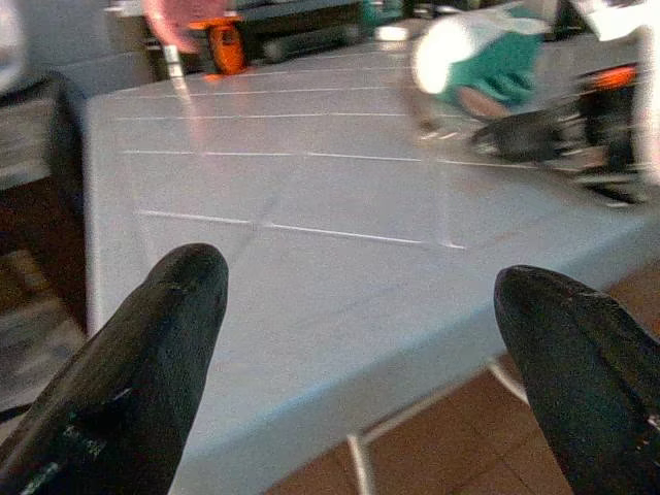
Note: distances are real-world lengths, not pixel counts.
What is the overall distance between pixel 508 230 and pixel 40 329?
101.9 cm

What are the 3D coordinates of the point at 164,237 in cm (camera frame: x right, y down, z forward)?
(-10.7, -0.7, 26.3)

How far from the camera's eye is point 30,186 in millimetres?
442

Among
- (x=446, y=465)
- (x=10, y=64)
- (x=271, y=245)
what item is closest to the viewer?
(x=271, y=245)

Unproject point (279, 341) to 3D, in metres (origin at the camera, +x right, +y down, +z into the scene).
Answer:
(-0.023, 0.040, 0.177)

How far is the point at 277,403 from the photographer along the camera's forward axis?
0.152 meters

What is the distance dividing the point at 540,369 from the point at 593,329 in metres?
0.016

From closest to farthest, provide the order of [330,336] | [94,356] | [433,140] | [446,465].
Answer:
1. [94,356]
2. [330,336]
3. [433,140]
4. [446,465]

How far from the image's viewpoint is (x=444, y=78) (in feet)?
1.293

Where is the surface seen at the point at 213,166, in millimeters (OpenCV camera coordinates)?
(-103, -70, 356)

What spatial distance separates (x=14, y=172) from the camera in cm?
42.8

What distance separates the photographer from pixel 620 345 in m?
0.065

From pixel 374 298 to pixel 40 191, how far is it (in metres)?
0.433

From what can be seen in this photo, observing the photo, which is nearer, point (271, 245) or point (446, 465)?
point (271, 245)

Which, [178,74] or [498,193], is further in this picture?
[178,74]

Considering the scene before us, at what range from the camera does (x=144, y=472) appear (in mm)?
64

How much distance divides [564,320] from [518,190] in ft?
0.667

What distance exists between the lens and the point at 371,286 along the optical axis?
20.1 centimetres

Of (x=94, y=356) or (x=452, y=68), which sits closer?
(x=94, y=356)

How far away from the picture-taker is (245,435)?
0.148 m

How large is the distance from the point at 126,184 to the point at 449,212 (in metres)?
0.268

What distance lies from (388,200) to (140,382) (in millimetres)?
221

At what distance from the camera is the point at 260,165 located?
34.4 centimetres
